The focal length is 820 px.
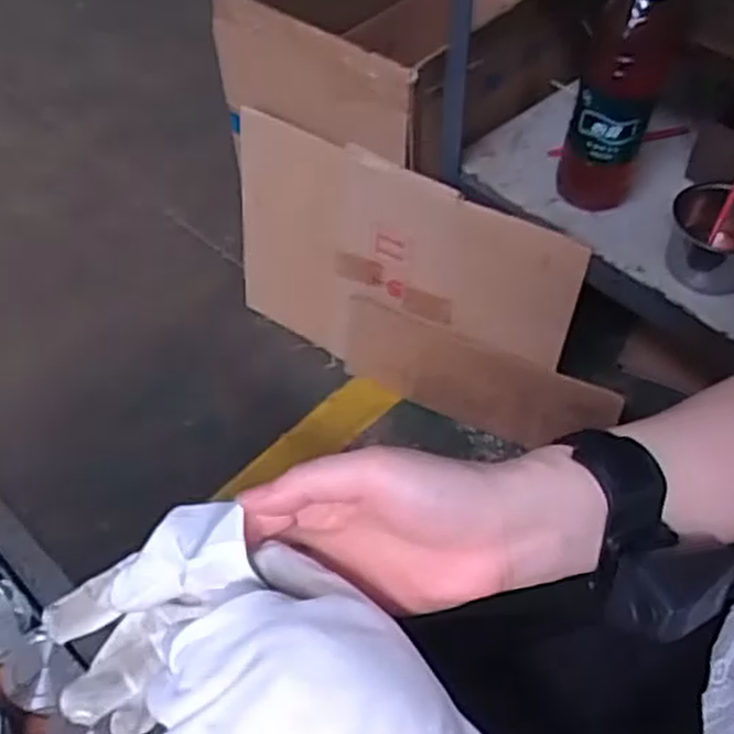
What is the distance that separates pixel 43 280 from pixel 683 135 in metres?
1.17

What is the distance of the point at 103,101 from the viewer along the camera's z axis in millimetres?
1842

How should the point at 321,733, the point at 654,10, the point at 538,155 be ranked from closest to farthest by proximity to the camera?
the point at 321,733 → the point at 654,10 → the point at 538,155

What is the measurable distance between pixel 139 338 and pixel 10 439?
0.844 ft

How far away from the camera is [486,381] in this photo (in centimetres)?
127.3

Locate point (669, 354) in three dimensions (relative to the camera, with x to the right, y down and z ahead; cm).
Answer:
(50.3, -2.1, 133.5)

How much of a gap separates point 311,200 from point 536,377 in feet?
1.44

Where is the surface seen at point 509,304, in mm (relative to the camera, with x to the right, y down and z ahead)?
(207, -89, 1180)

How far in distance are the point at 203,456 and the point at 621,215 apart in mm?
763

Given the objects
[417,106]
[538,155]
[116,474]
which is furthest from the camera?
[116,474]

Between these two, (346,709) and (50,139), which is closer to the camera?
(346,709)

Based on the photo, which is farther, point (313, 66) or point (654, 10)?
point (313, 66)

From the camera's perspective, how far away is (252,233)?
143.6 cm

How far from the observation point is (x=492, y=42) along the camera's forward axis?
3.681 ft

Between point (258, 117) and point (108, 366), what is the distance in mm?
476

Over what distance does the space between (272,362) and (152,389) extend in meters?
0.20

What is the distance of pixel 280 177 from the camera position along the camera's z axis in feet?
4.32

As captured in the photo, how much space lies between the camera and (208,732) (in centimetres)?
29.1

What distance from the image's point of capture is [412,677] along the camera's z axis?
1.015 ft

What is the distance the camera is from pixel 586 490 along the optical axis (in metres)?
0.34

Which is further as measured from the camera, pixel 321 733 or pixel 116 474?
pixel 116 474

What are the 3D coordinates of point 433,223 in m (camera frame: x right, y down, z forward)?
(0.095, -0.202, 1.168)

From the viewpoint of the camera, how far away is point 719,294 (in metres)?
1.00
